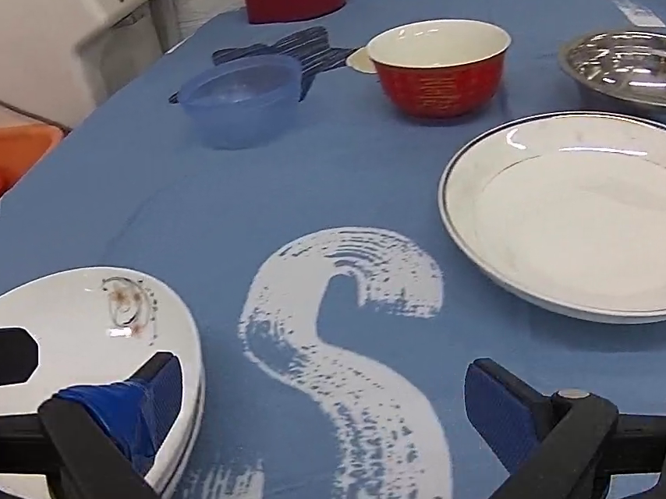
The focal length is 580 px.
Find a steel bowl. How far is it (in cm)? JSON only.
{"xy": [657, 77], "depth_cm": 38.5}
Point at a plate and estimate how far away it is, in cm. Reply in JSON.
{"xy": [600, 217], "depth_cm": 29.7}
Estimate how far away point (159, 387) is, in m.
0.12
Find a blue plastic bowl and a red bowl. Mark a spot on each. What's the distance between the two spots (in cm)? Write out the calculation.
Blue plastic bowl: at (236, 105), depth ~ 41.2 cm
Red bowl: at (436, 87), depth ~ 39.0 cm
Gap in the image plane ~ 14.0 cm
Depth gap = 41.2 - 39.0 = 2.2 cm
Total distance = sqrt(gap in the image plane**2 + depth gap**2) = sqrt(14.0**2 + 2.2**2) = 14.2 cm
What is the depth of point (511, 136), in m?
0.34
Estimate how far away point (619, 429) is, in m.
0.08
